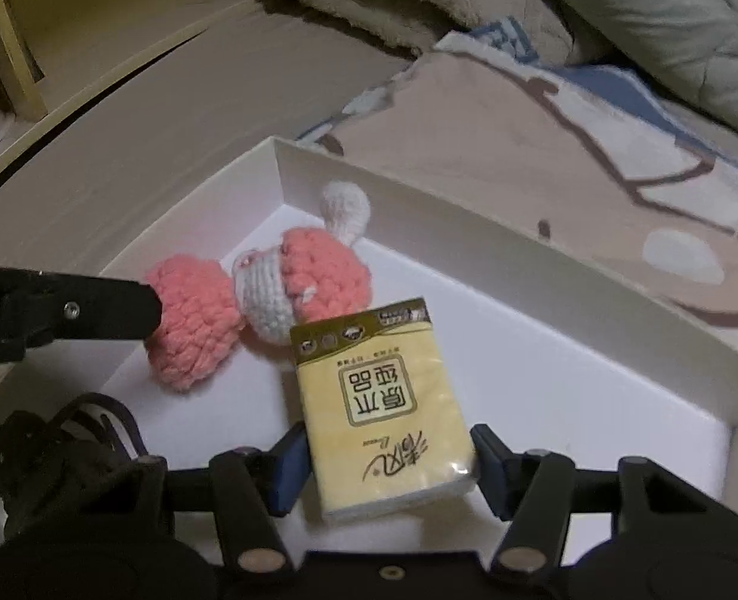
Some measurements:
**Question:** I'd like to know how much farther the spot at pixel (483, 207) is than the spot at pixel (67, 386) from where the camera is. [metres] Answer in a sentence.
**Answer:** Seen from the camera, the spot at pixel (483, 207) lies further off than the spot at pixel (67, 386) by about 0.09 m.

**Question:** depth of the spot at pixel (477, 355)
[metres] Answer in a sentence.
**Answer:** The camera is separated from the spot at pixel (477, 355) by 0.20 m.

**Question:** Estimate depth: the spot at pixel (232, 364). [metres] Tell me briefly.
**Answer:** The depth of the spot at pixel (232, 364) is 0.21 m.

**Question:** quick check: the spot at pixel (106, 169) or the spot at pixel (539, 189) closer to cam? Answer in a sentence.
**Answer:** Of the spot at pixel (106, 169) and the spot at pixel (539, 189), the lower depth value goes to the spot at pixel (539, 189).

**Question:** Guess how far the spot at pixel (721, 445) is from the lens. [metres] Answer in a sentence.
**Answer:** The range from the camera to the spot at pixel (721, 445) is 0.16 m.

